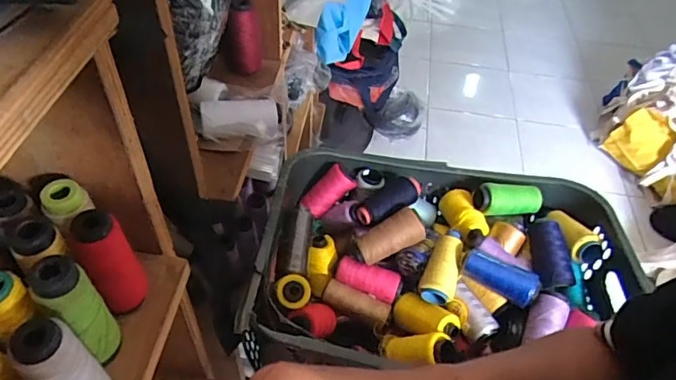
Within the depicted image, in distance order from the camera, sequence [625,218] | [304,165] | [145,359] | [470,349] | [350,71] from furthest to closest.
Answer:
[625,218] → [350,71] → [304,165] → [470,349] → [145,359]

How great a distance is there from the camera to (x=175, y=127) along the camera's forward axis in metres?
0.52

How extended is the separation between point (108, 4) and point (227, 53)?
0.47m

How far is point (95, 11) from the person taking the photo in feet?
0.93

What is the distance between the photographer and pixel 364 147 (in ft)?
6.91

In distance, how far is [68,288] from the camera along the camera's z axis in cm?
35.7

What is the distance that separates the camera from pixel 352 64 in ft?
5.13

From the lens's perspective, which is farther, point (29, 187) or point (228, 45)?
point (228, 45)

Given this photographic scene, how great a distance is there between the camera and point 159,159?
54.5cm

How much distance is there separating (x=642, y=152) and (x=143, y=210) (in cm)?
197.2

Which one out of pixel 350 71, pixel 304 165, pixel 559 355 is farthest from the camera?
pixel 350 71

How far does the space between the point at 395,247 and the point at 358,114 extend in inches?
45.73

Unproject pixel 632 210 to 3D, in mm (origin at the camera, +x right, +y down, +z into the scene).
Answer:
(1127, 78, 1945)

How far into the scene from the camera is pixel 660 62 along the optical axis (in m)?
2.00

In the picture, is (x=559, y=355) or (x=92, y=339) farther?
(x=92, y=339)

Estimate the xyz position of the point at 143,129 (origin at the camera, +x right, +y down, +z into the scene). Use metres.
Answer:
(-0.203, -0.063, 0.517)

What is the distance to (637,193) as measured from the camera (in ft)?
6.40

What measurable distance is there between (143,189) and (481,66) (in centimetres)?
251.3

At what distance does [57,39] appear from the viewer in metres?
0.25

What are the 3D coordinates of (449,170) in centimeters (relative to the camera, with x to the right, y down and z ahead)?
(19.7, -3.4, 88.7)

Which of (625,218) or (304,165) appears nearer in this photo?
(304,165)

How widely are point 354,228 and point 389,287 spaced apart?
11.4cm

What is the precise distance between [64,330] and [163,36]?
0.831 ft
